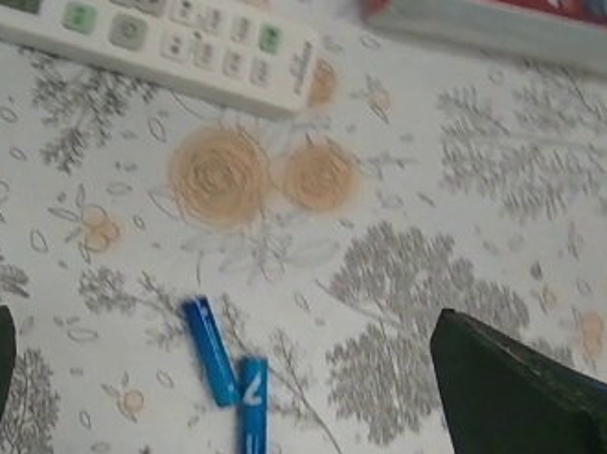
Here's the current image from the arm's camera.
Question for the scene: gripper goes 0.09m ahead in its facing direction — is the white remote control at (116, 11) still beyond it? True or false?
true

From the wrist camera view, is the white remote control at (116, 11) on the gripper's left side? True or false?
true

